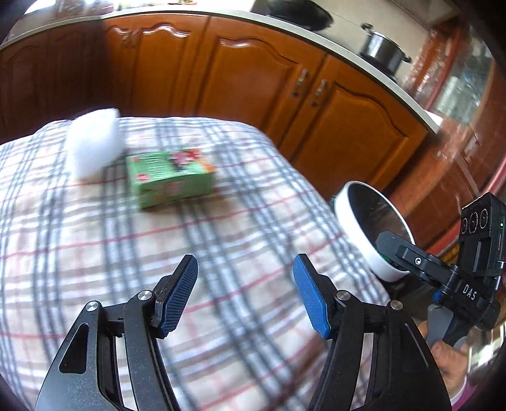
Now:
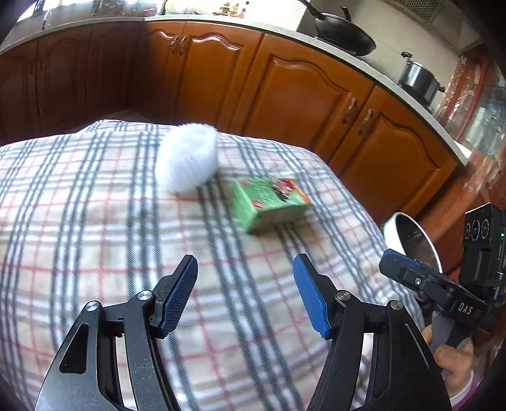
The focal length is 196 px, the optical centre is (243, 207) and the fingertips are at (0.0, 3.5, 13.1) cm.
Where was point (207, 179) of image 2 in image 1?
[111, 161]
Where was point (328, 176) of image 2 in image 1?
[259, 146]
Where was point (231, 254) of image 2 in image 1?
[120, 233]
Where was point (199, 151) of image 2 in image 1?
[97, 135]
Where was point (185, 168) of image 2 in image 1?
[83, 152]
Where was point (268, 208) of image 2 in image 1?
[154, 180]
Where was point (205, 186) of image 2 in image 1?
[111, 168]
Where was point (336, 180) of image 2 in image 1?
[270, 149]
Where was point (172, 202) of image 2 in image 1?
[76, 188]
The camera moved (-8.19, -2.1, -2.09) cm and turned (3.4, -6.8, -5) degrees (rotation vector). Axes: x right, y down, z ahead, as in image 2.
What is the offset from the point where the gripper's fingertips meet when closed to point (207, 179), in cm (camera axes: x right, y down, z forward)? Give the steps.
In image 1: (111, 161)
Lens distortion: too large to triangulate
Depth ≈ 21.6 cm
Right of the camera ≈ -4.1 cm
Down from the camera ≈ -3.2 cm
Offset = (right, down, depth) - fingertips = (-4.1, -3.2, 21.6) - (0.0, 3.5, 13.1) = (-4.1, -6.7, 8.5) cm
Would closing now pinch that exact spot? no
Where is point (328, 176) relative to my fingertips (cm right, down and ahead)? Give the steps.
In image 1: (259, 146)
Lens distortion: too large to triangulate
Depth ≈ 32.3 cm
Right of the camera ≈ 15.1 cm
Down from the camera ≈ -5.6 cm
Offset = (right, down, depth) - fingertips = (15.1, -5.6, 32.3) - (0.0, 3.5, 13.1) = (15.1, -9.1, 19.2) cm
Would closing now pinch that exact spot? no
